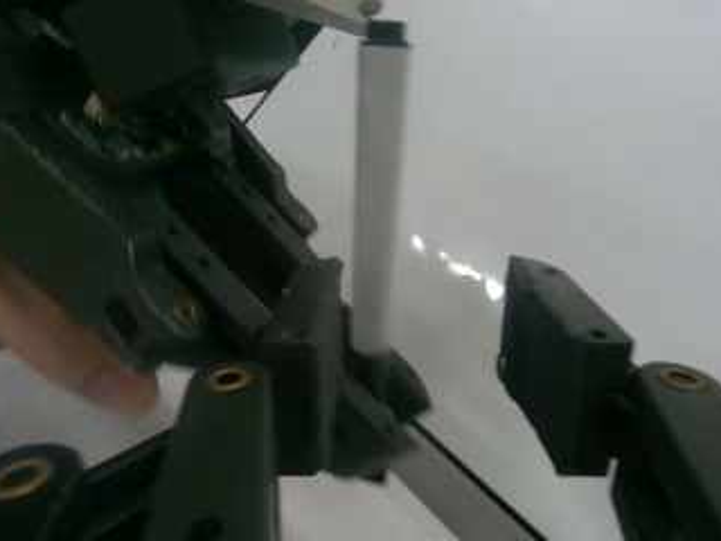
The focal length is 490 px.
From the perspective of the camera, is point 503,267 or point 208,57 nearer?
point 208,57

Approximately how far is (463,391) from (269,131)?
8.05 inches

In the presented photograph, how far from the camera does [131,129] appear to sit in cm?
12.5

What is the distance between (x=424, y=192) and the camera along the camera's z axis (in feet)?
0.81

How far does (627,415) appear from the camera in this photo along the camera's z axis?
70 millimetres

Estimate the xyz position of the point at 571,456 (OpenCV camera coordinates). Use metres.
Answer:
(0.034, 0.030, 0.077)

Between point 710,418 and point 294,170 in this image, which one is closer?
point 710,418

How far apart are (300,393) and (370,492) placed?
16.5cm

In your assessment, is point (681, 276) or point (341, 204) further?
point (341, 204)

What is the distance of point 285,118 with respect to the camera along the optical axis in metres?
0.31

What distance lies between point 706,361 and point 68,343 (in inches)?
8.25

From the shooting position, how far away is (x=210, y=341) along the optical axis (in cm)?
11.8

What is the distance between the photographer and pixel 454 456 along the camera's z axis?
19.8cm

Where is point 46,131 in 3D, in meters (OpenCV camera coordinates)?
(-0.071, -0.031, 0.113)

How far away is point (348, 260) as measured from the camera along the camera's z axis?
0.830 ft

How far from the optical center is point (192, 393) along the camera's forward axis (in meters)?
0.07

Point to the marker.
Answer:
(379, 192)

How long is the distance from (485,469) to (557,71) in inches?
7.59
